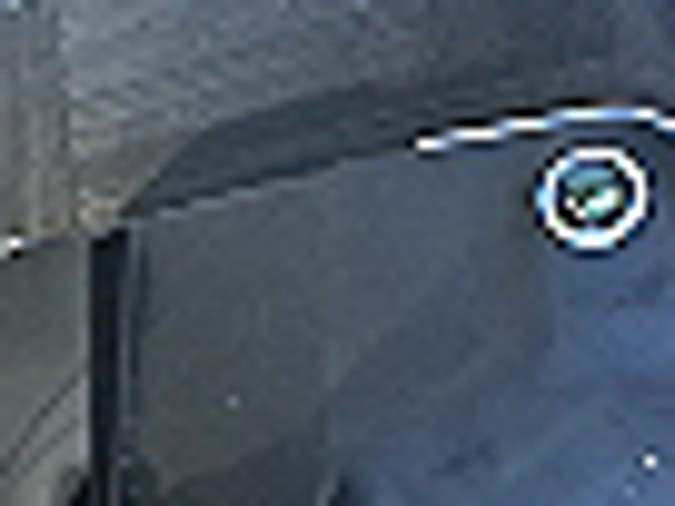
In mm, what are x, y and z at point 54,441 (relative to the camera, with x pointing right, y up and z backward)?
(-228, -152, -669)

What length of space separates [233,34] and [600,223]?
1.779ft

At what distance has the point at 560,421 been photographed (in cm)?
51.3

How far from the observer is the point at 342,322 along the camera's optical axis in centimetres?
57.9

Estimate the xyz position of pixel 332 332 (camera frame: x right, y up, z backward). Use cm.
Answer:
(-0.4, -5.3, -58.1)

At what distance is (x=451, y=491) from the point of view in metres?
0.536

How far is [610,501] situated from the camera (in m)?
0.498

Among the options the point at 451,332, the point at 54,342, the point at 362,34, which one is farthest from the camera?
the point at 362,34

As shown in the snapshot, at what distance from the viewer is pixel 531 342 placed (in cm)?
52.2

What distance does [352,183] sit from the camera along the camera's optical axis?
592mm

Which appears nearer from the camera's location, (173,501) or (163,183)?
(173,501)

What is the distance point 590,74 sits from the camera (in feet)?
2.609

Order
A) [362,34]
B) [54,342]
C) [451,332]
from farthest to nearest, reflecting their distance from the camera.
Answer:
[362,34]
[54,342]
[451,332]

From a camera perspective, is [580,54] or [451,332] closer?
[451,332]

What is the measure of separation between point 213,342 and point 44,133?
1.635 feet

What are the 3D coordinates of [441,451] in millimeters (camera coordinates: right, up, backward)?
(63, -123, -542)

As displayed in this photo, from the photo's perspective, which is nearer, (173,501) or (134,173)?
(173,501)

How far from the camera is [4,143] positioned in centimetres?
103.4

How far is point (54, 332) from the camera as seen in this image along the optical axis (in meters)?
0.676

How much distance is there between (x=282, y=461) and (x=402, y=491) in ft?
0.314

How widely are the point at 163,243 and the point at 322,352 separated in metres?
0.175

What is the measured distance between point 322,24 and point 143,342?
15.77 inches

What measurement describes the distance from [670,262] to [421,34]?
43.4 centimetres
